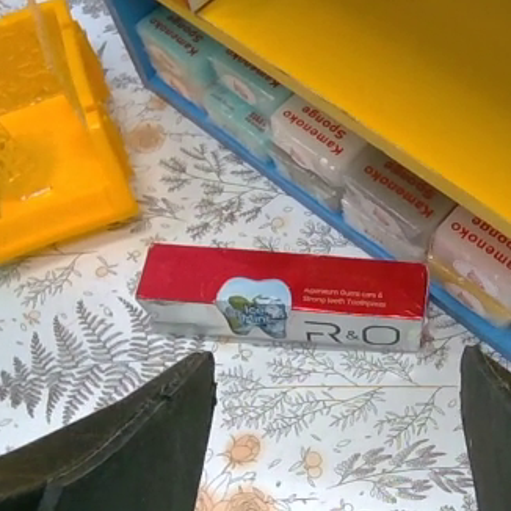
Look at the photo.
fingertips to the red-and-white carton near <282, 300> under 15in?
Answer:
yep
